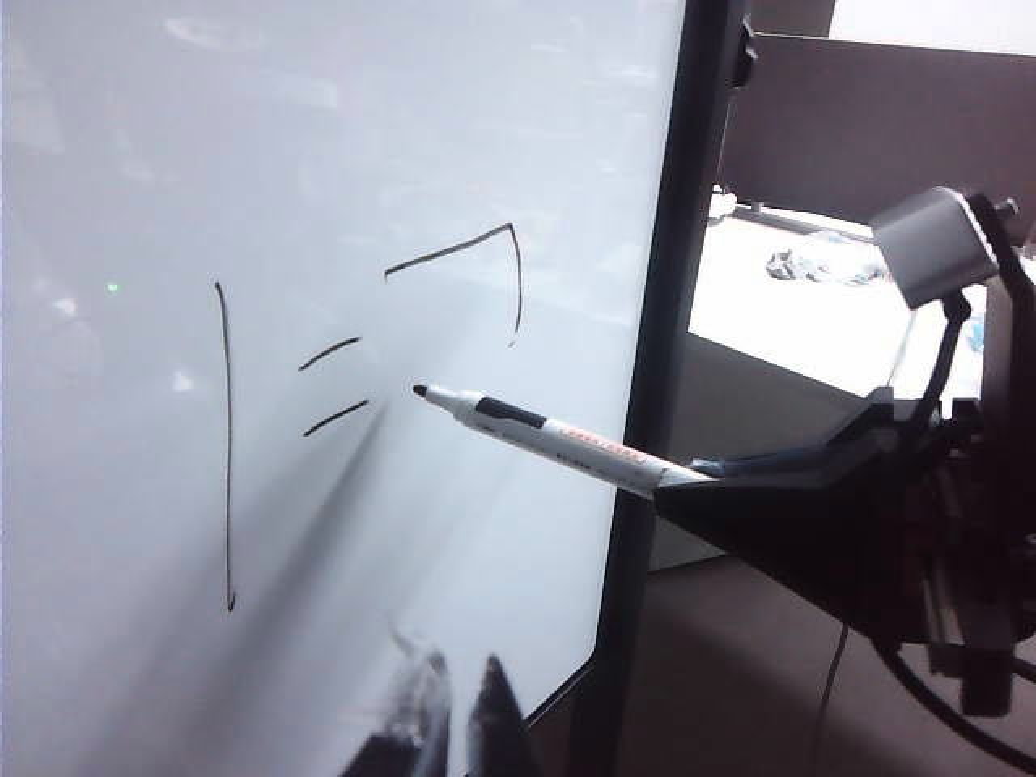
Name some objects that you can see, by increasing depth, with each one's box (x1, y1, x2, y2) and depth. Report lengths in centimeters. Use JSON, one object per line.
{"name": "whiteboard", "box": [3, 0, 683, 777], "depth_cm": 23.2}
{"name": "clear plastic bag", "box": [766, 230, 889, 285], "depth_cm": 119.6}

